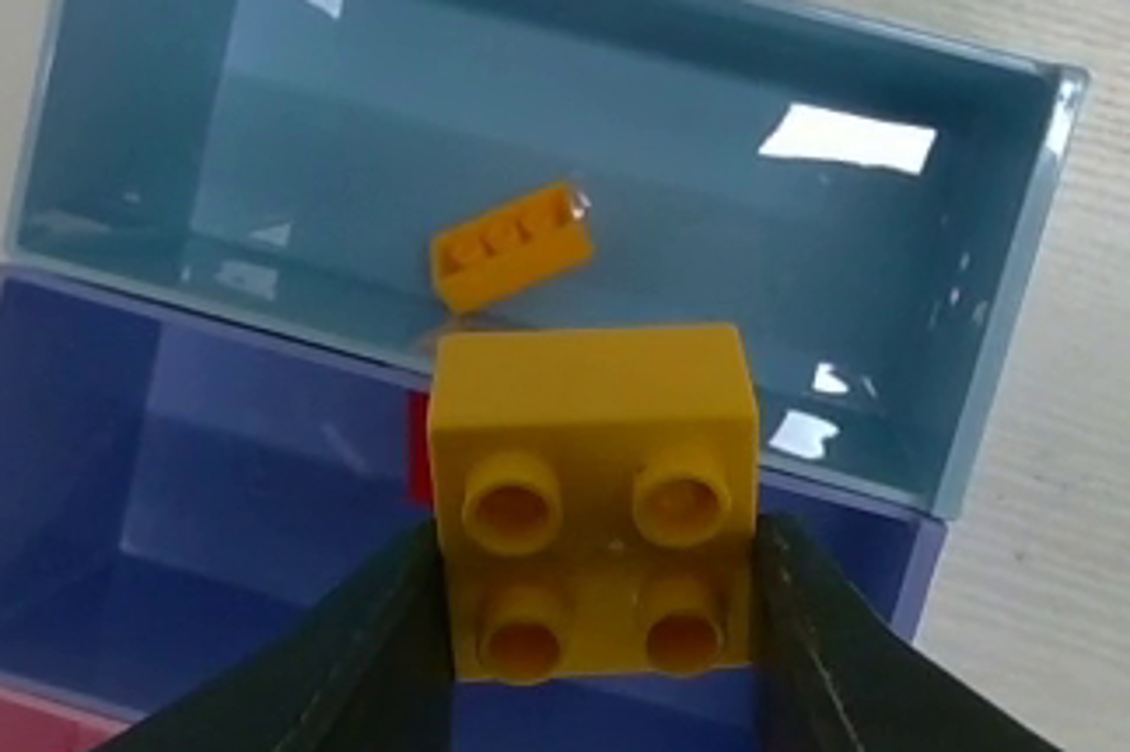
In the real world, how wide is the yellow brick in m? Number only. 0.03
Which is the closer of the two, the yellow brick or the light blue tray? yellow brick
